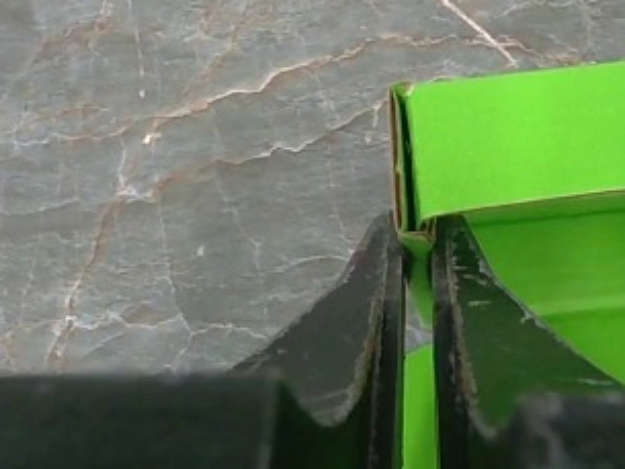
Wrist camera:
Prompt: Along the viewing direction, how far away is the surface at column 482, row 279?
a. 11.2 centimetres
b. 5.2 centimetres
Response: a.

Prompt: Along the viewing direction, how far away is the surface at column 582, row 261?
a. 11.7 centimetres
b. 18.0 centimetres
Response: b.

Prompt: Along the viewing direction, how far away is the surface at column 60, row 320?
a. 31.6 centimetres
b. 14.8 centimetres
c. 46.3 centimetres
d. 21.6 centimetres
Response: d.

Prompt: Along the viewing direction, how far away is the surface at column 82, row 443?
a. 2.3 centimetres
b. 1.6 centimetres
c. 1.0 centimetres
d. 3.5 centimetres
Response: d.

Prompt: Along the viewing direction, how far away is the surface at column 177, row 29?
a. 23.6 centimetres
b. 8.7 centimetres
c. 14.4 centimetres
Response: a.

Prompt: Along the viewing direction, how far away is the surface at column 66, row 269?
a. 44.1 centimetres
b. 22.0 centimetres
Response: b.

